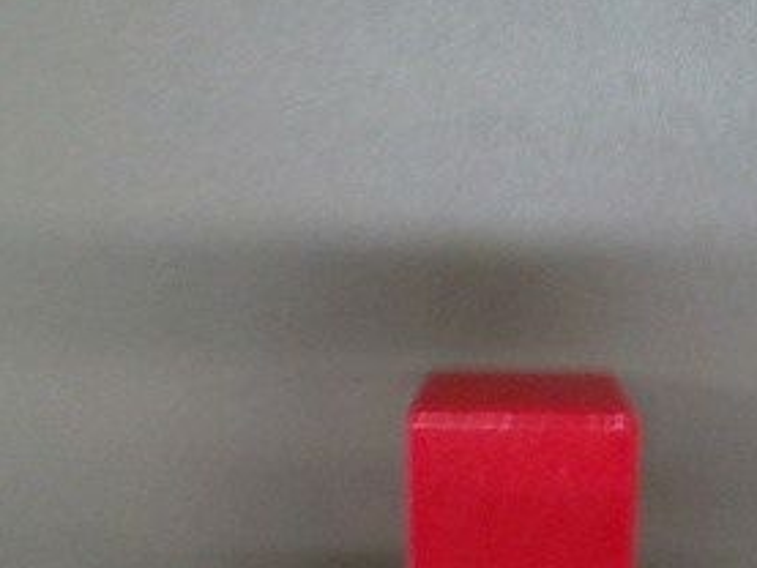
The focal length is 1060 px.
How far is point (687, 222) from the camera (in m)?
0.254
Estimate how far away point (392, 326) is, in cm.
26.1
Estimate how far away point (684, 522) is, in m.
0.270
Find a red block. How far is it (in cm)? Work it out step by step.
Location: (520, 457)
Edge pixels: (408, 499), (635, 499)
Size in pixels = 635 - 408 = 227 px
True size ≈ 4.7 cm
Depth = focal length × true size / size in pixels = 1060 × 4.7 / 227 = 21.9 cm
